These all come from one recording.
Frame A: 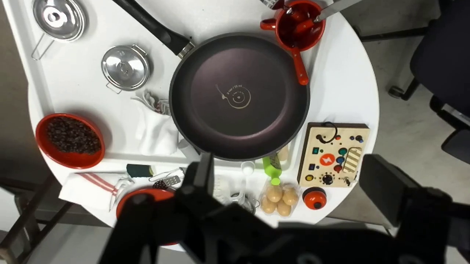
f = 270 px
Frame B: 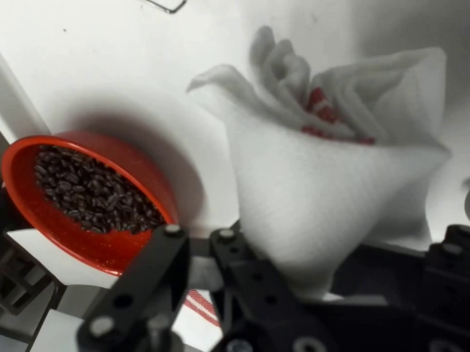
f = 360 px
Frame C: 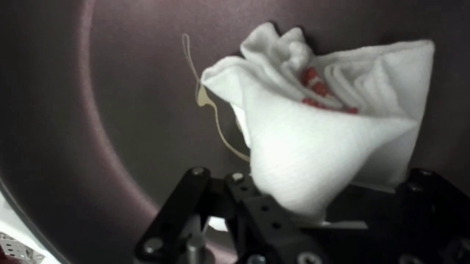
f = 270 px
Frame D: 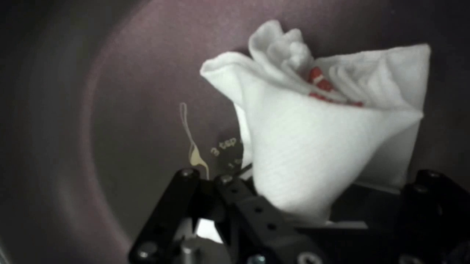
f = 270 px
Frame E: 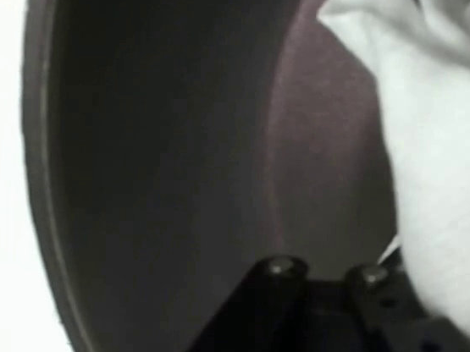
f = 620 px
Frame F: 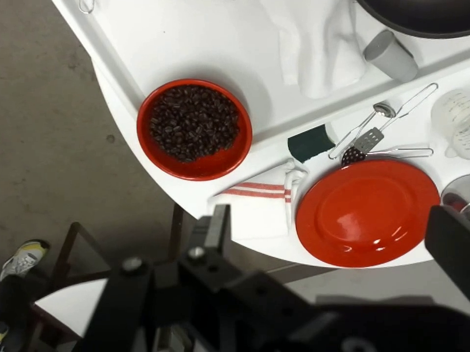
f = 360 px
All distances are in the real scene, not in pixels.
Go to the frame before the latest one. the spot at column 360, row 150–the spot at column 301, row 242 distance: 40 millimetres
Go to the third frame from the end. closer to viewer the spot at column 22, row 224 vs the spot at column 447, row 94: The spot at column 447, row 94
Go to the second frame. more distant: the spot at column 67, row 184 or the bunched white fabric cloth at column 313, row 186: The spot at column 67, row 184
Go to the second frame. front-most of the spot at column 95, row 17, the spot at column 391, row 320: The spot at column 391, row 320
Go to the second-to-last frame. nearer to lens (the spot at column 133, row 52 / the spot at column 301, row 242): The spot at column 133, row 52
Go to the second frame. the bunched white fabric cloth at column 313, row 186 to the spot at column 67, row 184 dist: 273 millimetres
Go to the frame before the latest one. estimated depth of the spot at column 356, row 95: 174 millimetres
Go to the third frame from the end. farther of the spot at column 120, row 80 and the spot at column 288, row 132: The spot at column 120, row 80
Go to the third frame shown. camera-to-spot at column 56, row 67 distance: 172 millimetres
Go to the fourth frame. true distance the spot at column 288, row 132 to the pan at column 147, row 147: 106 millimetres
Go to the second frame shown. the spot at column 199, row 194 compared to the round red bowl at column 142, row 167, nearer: The round red bowl at column 142, row 167
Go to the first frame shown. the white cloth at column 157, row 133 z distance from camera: 675 millimetres
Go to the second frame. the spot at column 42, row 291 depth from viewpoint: 1492 millimetres
